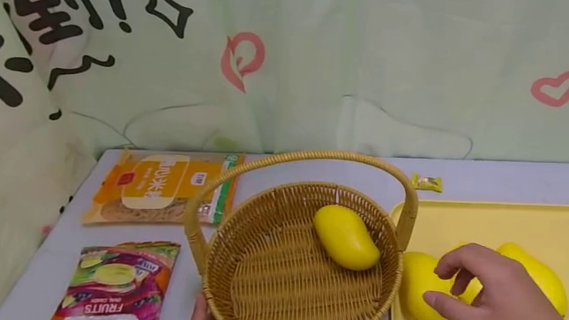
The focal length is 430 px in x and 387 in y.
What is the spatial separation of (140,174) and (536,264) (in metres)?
0.618

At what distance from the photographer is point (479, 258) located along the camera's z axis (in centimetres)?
41.1

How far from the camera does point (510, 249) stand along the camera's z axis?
1.932 feet

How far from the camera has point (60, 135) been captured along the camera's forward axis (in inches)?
28.04

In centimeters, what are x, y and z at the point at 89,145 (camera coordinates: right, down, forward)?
(-31.4, -3.0, 79.2)

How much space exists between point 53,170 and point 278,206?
0.331 m

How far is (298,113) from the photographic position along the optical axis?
29.32 inches

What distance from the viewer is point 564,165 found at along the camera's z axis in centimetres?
74.2

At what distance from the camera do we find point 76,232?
740 millimetres

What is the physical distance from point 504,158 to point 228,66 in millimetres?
521

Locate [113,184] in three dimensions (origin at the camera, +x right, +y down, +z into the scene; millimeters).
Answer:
(-263, 40, 762)

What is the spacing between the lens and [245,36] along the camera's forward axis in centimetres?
67.0

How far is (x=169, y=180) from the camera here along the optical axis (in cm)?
74.1

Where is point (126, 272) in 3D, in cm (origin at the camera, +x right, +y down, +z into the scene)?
(-20.1, 16.2, 64.8)

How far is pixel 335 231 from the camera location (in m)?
0.628
